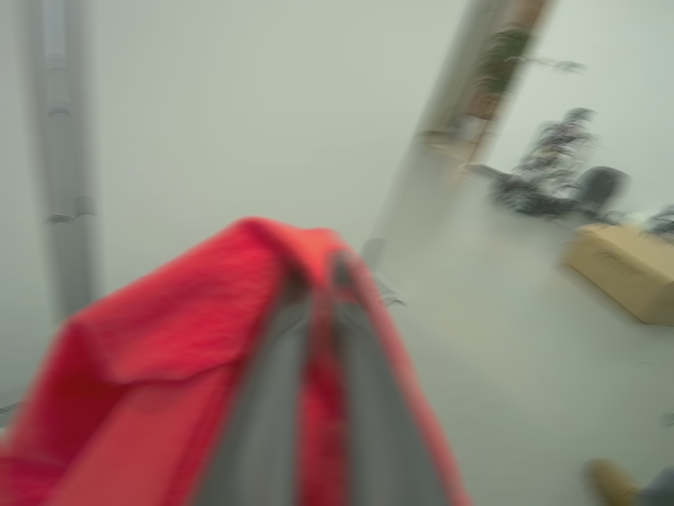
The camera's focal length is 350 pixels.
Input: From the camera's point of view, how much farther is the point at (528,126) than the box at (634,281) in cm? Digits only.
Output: 178.7
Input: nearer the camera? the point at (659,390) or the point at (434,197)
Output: point at (659,390)
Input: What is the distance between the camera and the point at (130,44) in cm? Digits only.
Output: 45.2
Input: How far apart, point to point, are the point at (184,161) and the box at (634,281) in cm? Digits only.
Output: 249.3
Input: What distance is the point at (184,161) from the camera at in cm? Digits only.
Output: 62.2
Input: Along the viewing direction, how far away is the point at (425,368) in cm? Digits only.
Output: 65.6
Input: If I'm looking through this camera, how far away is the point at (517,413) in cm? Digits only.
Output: 64.8
